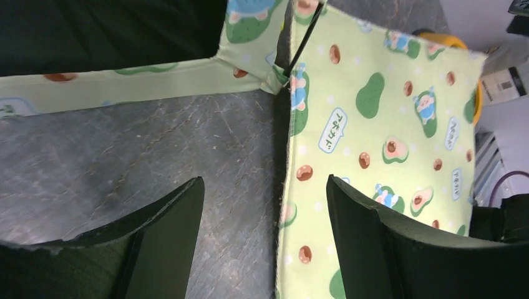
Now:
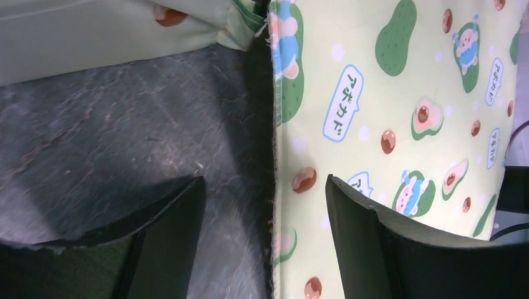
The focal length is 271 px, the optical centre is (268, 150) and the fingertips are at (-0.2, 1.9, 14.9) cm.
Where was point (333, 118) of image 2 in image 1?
[325, 138]
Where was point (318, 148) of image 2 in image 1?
[315, 155]
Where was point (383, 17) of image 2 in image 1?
[361, 82]
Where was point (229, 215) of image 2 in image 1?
[254, 191]
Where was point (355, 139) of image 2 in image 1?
[340, 154]
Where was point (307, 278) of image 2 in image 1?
[301, 245]
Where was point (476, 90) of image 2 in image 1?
[435, 136]
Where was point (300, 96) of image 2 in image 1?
[305, 121]
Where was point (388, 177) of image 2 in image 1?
[364, 185]
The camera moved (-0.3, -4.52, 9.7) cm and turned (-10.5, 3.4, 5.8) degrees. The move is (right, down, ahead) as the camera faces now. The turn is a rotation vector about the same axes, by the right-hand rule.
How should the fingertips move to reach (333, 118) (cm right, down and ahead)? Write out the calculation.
Match in image 1: (325, 138)
Lens distortion: small
Without the rotation = (325, 138) rotated by (10.5, -3.4, -5.8) degrees = (306, 83)
Parallax in y = 83 − 118 = -35 px
Pixels from centre = 83 − 150 = -67 px
Depth = (focal length × move down − pixels from centre × move ahead) / parallax = (271 × (-4.52) − (-67) × 9.7) / (-35) = (-1224.92 − (-649.9)) / (-35) = -575.02 / (-35) = 16.4 cm
Right of the camera = (x − centre x) × depth / focal length = (333 − 268) × 16.4 / 271 = 3.9 cm
Down from the camera = (y − centre y) × depth / focal length = (118 − 150) × 16.4 / 271 = -1.9 cm
Offset = (right, down, depth) − fingertips = (3.9, -1.9, 16.4) − (-0.2, 1.9, 14.9) = (4.1, -3.8, 1.5) cm
Between the fingers? no
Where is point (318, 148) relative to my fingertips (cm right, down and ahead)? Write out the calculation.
Match in image 1: (315, 155)
Lens distortion: small
Without the rotation = (315, 155) rotated by (10.5, -3.4, -5.8) degrees = (297, 101)
Parallax in y = 101 − 148 = -47 px
Pixels from centre = 101 − 150 = -49 px
Depth = (focal length × move down − pixels from centre × move ahead) / parallax = (271 × (-4.52) − (-49) × 9.7) / (-47) = (-1224.92 − (-475.3)) / (-47) = -749.62 / (-47) = 15.9 cm
Right of the camera = (x − centre x) × depth / focal length = (318 − 268) × 15.9 / 271 = 2.9 cm
Down from the camera = (y − centre y) × depth / focal length = (148 − 150) × 15.9 / 271 = -0.1 cm
Offset = (right, down, depth) − fingertips = (2.9, -0.1, 15.9) − (-0.2, 1.9, 14.9) = (3.1, -2.0, 1.0) cm
Between the fingers? no
